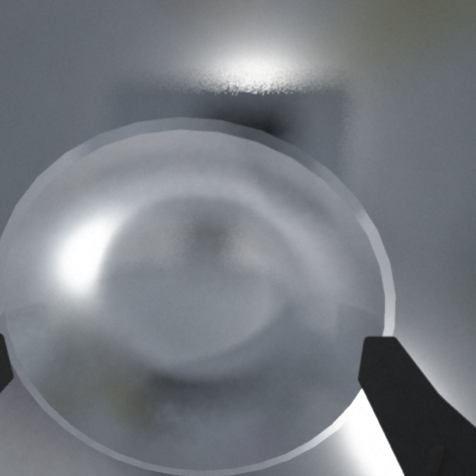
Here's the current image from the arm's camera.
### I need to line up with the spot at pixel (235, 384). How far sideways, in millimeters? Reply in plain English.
The off-center distance of the spot at pixel (235, 384) from the gripper centerline is 13 millimeters to the right.

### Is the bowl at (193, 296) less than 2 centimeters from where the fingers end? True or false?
false

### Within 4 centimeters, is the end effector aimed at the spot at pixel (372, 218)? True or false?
false

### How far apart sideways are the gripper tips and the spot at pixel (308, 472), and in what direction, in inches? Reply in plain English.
I need to move sideways to line up with the spot at pixel (308, 472), and the move is 1.9 inches to the right.

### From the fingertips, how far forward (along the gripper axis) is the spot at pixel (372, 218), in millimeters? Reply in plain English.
Along the tool axis, the spot at pixel (372, 218) sits beyond the tool tip by 38 millimeters.

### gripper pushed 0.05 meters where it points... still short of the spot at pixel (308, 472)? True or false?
false

